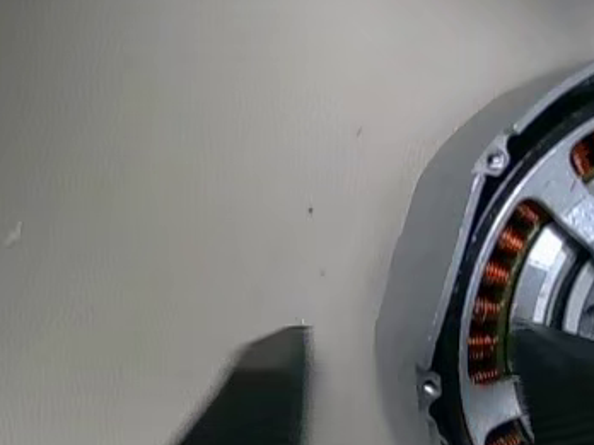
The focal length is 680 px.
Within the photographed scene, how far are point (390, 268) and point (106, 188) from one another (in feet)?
0.165

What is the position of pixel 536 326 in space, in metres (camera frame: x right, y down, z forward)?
(0.036, 0.015, 0.097)

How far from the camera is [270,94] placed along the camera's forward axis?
0.115 metres

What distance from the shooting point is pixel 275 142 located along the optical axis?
4.56 inches

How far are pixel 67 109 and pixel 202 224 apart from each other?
27mm

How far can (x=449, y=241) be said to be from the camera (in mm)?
120

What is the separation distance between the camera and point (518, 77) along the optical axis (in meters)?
0.126

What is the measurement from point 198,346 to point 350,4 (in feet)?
0.209

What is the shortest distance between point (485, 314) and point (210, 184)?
4.9 centimetres

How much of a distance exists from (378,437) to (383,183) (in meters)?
0.046

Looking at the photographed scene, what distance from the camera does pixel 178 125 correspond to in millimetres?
112

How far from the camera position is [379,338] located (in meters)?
0.121

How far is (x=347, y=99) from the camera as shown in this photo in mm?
118

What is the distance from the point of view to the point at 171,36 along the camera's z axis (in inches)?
4.40

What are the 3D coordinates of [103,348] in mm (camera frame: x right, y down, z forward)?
(-32, 21, 112)

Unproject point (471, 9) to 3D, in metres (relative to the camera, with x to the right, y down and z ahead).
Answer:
(0.031, -0.038, 0.122)

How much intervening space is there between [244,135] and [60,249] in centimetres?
3.5

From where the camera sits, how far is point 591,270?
0.104 meters
